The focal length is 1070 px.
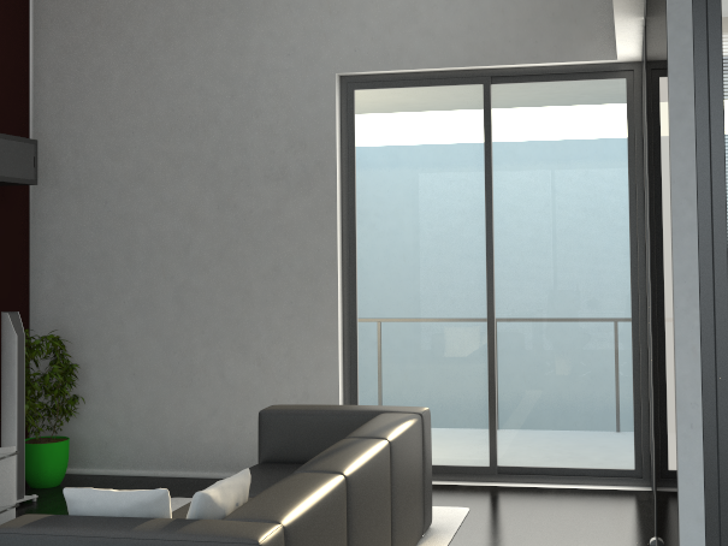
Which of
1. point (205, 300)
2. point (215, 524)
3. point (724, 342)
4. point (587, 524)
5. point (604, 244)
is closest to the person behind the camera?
point (724, 342)

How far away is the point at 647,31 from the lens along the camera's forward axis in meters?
4.62

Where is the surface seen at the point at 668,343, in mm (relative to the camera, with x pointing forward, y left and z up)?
(2831, -813, -188)

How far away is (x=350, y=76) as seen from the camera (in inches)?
282

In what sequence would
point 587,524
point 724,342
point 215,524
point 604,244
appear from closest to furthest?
point 724,342
point 215,524
point 587,524
point 604,244

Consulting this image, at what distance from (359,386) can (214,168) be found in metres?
1.77

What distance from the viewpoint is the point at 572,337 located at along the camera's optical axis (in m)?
6.87

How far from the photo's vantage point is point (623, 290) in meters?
6.77

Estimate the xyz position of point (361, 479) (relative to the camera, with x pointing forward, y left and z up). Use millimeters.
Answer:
(4363, 7, -828)

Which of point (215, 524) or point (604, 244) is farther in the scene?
point (604, 244)

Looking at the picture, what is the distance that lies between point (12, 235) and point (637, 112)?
429 centimetres

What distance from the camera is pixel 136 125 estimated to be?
24.4 feet

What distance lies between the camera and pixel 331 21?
279 inches

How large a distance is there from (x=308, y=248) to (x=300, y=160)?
1.94 feet

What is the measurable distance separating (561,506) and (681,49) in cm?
452

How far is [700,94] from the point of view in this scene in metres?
2.18

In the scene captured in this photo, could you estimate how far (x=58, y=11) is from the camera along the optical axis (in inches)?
298

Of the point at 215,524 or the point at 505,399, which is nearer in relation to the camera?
the point at 215,524

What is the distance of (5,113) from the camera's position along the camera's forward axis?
7.34 meters

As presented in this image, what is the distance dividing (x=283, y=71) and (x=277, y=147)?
51 cm

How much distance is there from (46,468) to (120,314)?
44.1 inches

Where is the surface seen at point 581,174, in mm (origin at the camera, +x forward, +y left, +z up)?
(6819, -1409, 633)

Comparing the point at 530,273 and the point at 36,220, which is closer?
the point at 530,273
